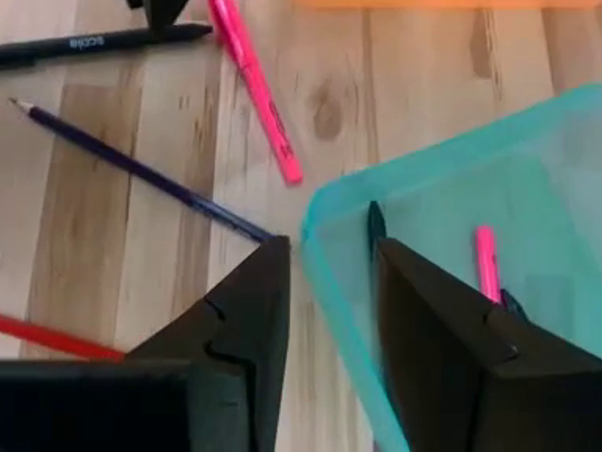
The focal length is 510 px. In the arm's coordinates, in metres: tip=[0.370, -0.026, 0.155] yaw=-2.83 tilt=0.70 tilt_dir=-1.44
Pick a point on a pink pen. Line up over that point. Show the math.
Pink pen: pixel (256, 87)
Going straight down, the gripper lands at: (267, 316)
Offset right in the image ≈ -0.010 m
Offset up in the image ≈ 0.130 m
Image right, in the arm's axes = (cos(yaw), sin(yaw)) = (cos(-2.83), sin(-2.83)) = (-0.952, -0.307)
Image up, in the arm's axes = (-sin(yaw), cos(yaw)) = (0.307, -0.952)
Move = offset right × image right + offset up × image up = -0.010 × (-0.952, -0.307) + 0.130 × (0.307, -0.952) = (0.049, -0.121) m
Target = tip + move = (0.370, -0.026) + (0.049, -0.121) = (0.419, -0.147) m
Length of the move = √(0.049² + (-0.121)²) = 0.131 m
Already lined up (within 0.02 m)? 0.131 ≥ 0.02, so no
